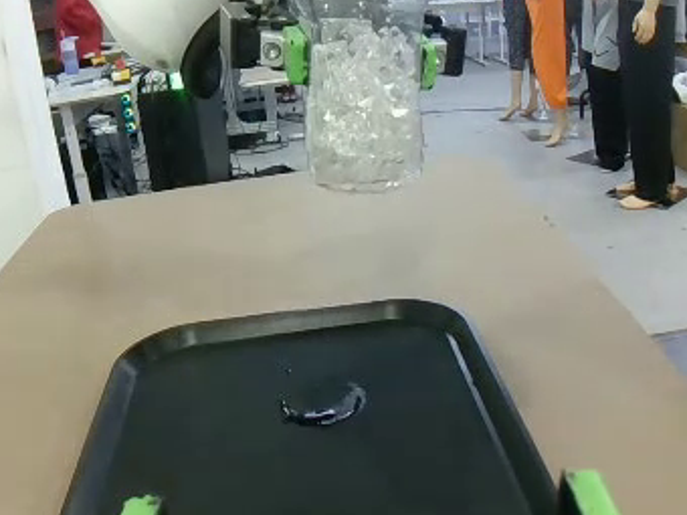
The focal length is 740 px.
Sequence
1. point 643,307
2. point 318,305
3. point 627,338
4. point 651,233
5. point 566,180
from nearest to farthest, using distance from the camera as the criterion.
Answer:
1. point 627,338
2. point 318,305
3. point 643,307
4. point 651,233
5. point 566,180

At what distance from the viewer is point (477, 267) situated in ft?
2.063

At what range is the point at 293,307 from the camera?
0.598m

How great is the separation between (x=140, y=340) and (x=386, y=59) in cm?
33.9

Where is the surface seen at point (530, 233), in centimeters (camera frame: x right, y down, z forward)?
(17.9, -2.3, 69.2)

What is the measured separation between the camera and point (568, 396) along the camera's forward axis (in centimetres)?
42.6

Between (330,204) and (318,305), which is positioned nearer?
(318,305)

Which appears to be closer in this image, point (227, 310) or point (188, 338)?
point (188, 338)

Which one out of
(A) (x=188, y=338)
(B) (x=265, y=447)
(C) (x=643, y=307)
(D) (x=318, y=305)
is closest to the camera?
(B) (x=265, y=447)

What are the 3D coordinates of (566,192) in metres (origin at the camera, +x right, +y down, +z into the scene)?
(1.119, -0.324, 3.571)

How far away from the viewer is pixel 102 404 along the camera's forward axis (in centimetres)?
45.7

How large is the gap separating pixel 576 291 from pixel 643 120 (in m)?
3.024

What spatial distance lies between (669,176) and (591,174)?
54.8 centimetres

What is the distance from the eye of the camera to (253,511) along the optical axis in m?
0.365

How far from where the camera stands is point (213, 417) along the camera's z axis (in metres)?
0.450

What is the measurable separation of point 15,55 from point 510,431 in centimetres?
177.5

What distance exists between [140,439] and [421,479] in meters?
0.178

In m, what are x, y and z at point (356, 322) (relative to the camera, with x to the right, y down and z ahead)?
(0.010, 0.047, 0.537)

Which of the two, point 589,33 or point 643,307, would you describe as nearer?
point 643,307

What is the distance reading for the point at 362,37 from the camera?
1.108ft

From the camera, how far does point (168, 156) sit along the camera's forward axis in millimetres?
3210

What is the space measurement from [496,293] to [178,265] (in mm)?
318

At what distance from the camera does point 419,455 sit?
392 millimetres
